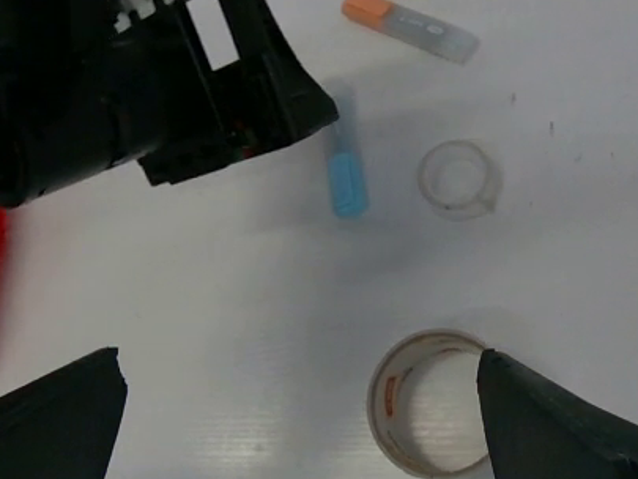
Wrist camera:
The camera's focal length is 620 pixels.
Comparing point x=589, y=462 with point x=537, y=0, the object at greater depth is point x=537, y=0.
In the real scene, point x=537, y=0 and point x=589, y=462 are separated by 442 millimetres, point to point.
Measured from the camera, point x=205, y=281 is 488 millimetres away.
Relative to the camera, point x=555, y=470 sits at a depth of 96 millimetres.
Seen from the camera, point x=610, y=290 lies at a depth of 368 millimetres.
The estimated distance from point x=205, y=281 to point x=207, y=77 is 207 millimetres.
Point x=342, y=295 has a depth from the camera of 437 millimetres.
